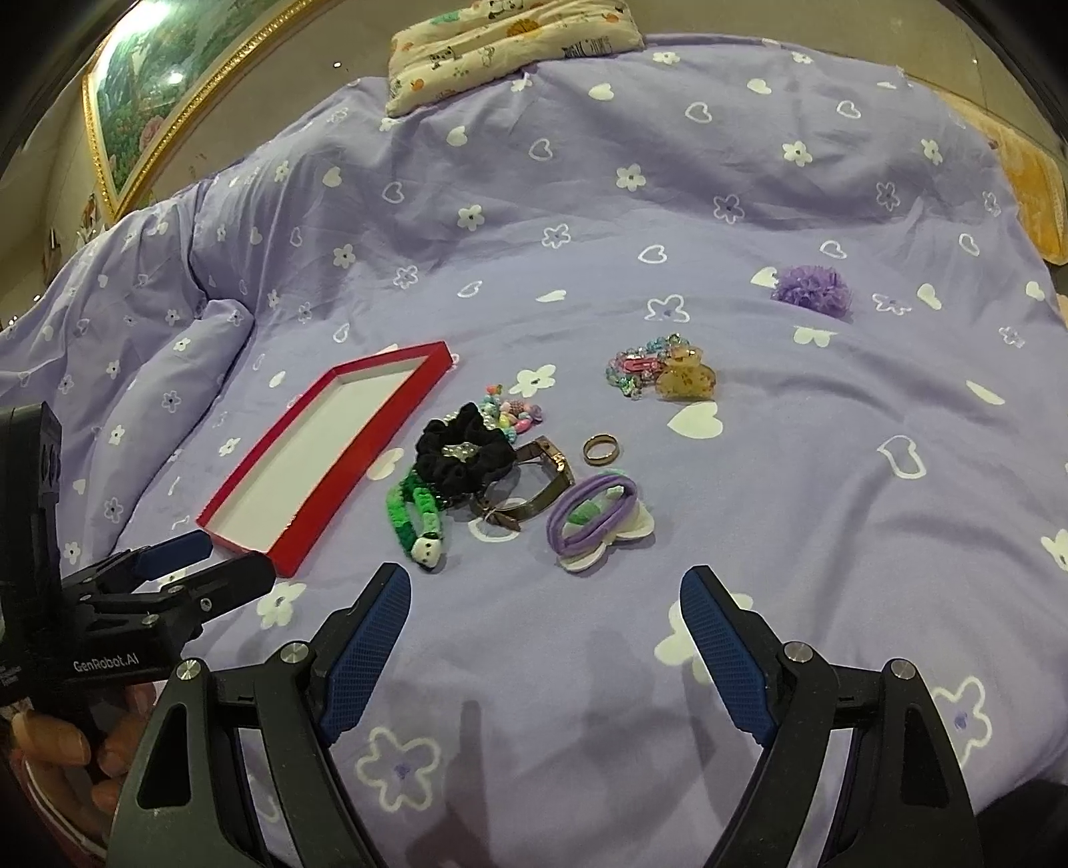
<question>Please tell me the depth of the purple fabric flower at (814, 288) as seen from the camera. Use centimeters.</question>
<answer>29.7 centimeters</answer>
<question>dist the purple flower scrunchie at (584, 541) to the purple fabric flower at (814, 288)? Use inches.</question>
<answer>12.6 inches</answer>
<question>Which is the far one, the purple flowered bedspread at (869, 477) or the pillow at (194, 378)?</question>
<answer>the pillow</answer>
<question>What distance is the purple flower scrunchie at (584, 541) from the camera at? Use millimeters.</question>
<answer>200 millimeters</answer>
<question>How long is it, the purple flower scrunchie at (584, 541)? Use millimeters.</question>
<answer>54 millimeters</answer>
